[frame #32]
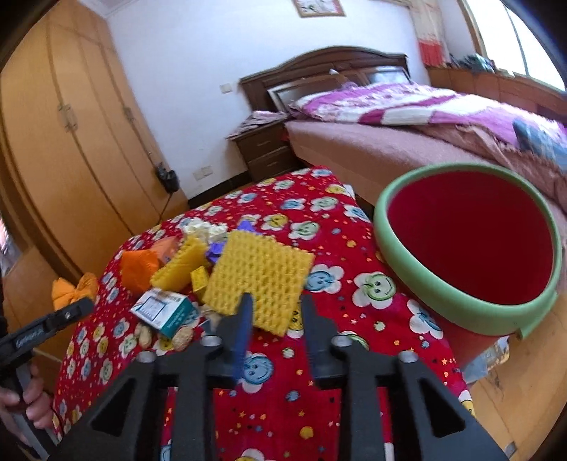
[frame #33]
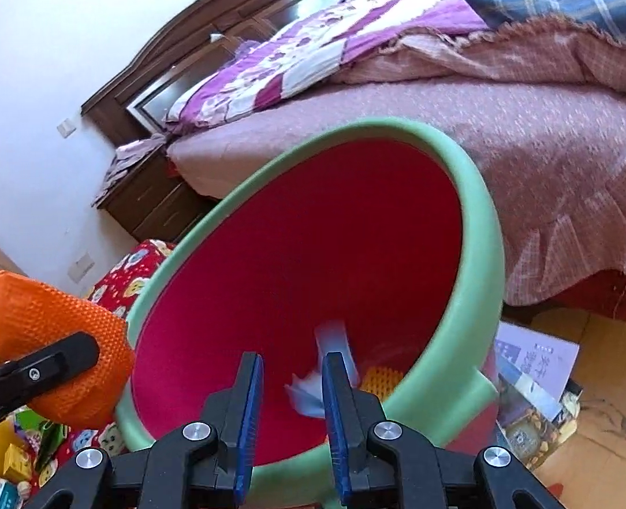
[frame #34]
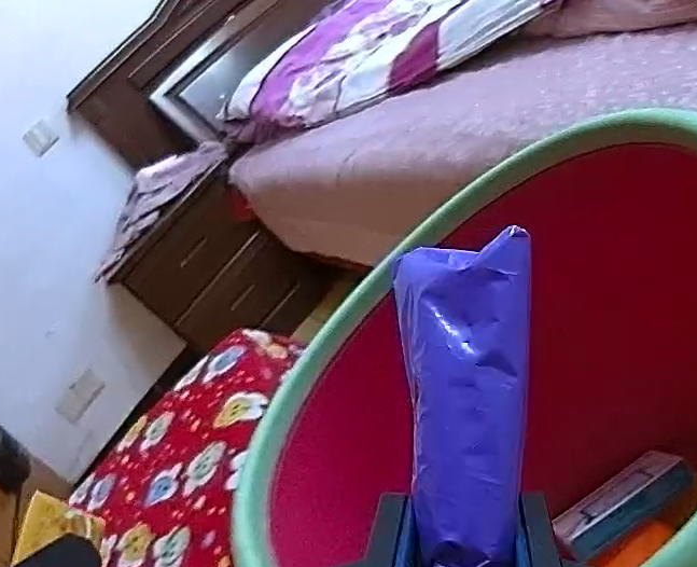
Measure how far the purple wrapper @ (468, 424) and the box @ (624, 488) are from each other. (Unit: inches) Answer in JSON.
{"estimate_in": 12.3}

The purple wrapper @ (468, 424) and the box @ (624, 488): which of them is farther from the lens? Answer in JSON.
{"estimate": "box"}

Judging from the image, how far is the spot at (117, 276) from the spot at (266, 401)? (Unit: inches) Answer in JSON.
{"estimate_in": 58.0}

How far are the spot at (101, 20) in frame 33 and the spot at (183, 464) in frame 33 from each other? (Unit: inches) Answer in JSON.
{"estimate_in": 93.1}

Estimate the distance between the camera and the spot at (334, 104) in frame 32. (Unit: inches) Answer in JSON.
{"estimate_in": 52.3}

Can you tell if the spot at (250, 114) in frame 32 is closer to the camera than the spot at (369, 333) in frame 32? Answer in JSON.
{"estimate": false}

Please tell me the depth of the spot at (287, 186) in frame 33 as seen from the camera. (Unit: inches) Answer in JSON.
{"estimate_in": 11.2}

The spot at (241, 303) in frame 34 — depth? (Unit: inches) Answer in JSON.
{"estimate_in": 74.6}

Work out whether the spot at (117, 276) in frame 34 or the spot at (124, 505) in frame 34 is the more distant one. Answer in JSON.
{"estimate": "spot at (117, 276) in frame 34"}

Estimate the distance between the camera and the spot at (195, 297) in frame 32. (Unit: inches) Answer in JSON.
{"estimate_in": 9.5}

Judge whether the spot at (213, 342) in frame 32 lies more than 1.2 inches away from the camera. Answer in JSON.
{"estimate": true}

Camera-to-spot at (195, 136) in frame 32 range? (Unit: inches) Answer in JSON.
{"estimate_in": 67.3}

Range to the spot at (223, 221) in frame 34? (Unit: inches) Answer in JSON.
{"estimate_in": 73.0}

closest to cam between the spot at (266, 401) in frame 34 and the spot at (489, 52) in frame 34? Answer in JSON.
{"estimate": "spot at (266, 401) in frame 34"}

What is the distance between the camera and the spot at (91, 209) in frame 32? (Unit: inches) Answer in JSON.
{"estimate_in": 23.3}

